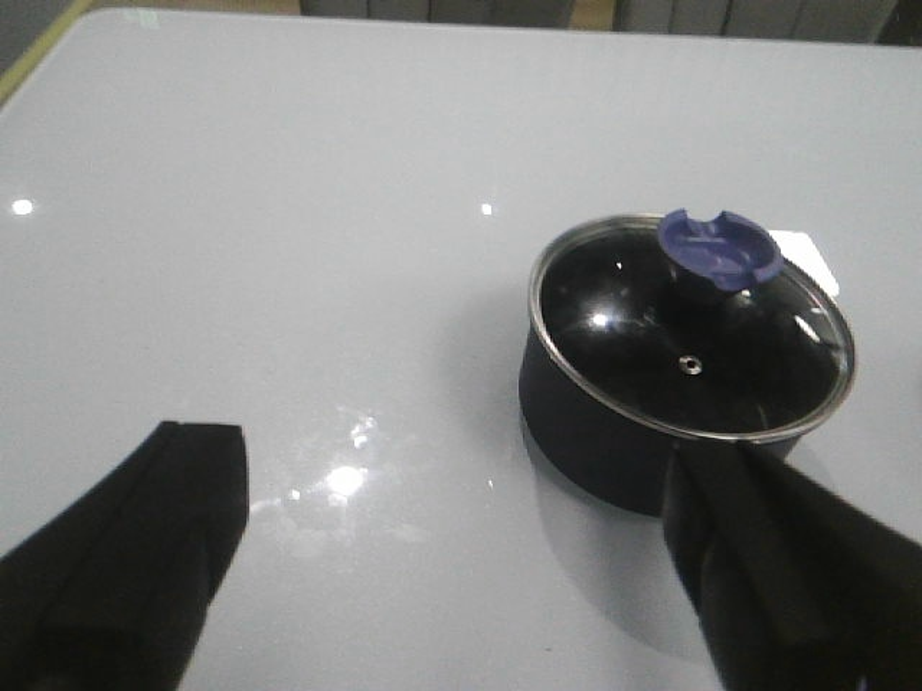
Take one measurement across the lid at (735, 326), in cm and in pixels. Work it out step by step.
True span ≈ 16.8 cm
Edges: (531, 311), (850, 335)
Span in the image = √((850 - 531)² + (335 - 311)²) = 320 px
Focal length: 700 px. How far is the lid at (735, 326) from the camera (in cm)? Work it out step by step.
Distance from the camera = focal length × true span / span in the image = 700 × 16.8 / 320 = 36.8 cm
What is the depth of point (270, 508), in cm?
37.7
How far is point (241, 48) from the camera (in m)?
0.740
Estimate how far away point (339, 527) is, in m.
0.373
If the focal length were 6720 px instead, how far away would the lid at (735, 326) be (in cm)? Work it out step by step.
Distance from the camera = focal length × true span / span in the image = 6720 × 16.8 / 320 = 352.8 cm
